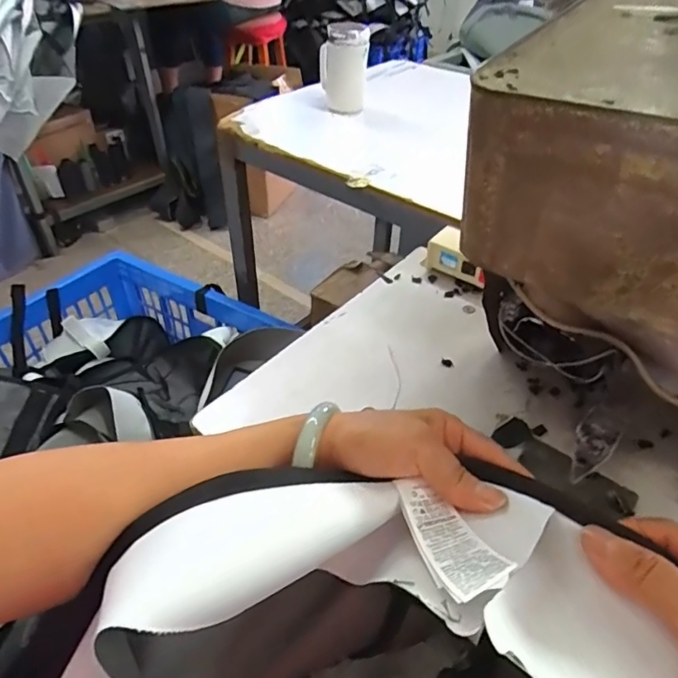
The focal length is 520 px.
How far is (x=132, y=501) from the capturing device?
285mm

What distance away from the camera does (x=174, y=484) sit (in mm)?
286

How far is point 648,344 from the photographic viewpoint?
0.943 feet

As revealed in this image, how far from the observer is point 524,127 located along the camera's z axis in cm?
24.2

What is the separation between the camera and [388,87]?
1232 mm

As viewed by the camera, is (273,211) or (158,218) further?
(273,211)

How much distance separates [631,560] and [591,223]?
0.164 metres

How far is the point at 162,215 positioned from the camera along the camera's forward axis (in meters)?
2.078

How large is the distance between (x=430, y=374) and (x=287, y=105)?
0.711 m

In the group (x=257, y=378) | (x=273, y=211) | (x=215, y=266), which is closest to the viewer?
(x=257, y=378)

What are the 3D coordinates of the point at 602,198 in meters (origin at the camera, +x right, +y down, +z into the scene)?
(0.120, -0.064, 0.236)

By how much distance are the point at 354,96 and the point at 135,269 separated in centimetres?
60.5

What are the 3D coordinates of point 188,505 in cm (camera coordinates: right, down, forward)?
(-8.0, 8.8, 27.5)

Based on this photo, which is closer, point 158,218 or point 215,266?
point 215,266

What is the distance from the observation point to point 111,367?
113.5 cm

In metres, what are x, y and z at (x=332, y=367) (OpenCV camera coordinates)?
(-0.008, 0.031, 0.571)

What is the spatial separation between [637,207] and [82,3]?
1808mm

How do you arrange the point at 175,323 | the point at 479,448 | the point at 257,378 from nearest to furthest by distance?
the point at 479,448 < the point at 257,378 < the point at 175,323

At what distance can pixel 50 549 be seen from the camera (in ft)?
0.892

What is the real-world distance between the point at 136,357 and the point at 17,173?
96.9 cm

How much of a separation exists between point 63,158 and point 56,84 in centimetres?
44.2

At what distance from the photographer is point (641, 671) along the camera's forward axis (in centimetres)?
22.8

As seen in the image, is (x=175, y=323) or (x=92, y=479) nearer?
(x=92, y=479)
